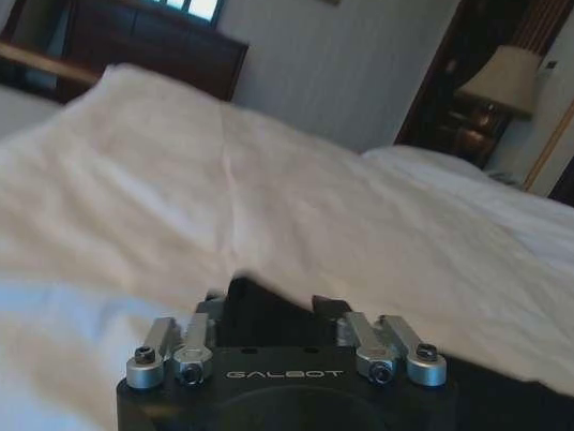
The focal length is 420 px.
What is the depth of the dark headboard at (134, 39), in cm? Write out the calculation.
True size: about 112.7 cm
Edges: (69, 22), (241, 67)
Size in the image = sqrt((241 - 69)^2 + (67 - 22)^2) = 178 px
Distance = focal length * true size / size in the image = 420 * 112.7 / 178 = 265.9 cm
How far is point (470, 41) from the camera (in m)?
3.355
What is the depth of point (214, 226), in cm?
45.5
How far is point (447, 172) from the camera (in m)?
1.344
